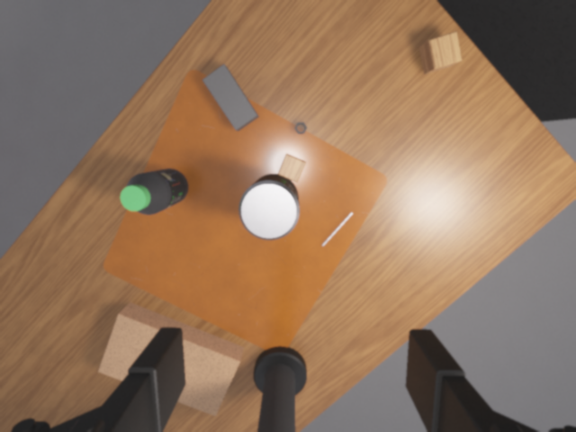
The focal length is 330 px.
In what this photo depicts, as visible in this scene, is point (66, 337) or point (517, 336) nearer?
point (66, 337)

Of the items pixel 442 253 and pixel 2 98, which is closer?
pixel 442 253

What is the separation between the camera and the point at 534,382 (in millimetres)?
1274

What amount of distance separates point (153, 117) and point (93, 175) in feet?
0.433

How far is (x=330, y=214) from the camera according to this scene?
50.6 centimetres

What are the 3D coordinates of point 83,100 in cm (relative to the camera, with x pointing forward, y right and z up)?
(108.8, -67.8, 38.3)

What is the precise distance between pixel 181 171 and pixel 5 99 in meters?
1.031

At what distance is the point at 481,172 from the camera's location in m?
0.489

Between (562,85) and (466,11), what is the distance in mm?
235

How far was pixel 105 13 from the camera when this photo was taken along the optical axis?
103.2 centimetres

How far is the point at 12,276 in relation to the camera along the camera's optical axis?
540 mm

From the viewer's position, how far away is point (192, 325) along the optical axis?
0.552 metres

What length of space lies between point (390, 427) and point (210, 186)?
133.4 cm

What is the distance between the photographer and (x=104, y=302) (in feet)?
1.793

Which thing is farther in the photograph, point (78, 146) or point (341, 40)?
point (78, 146)

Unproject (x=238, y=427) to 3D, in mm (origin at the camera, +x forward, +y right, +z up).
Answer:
(593, -88, -381)

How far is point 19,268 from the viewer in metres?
0.537
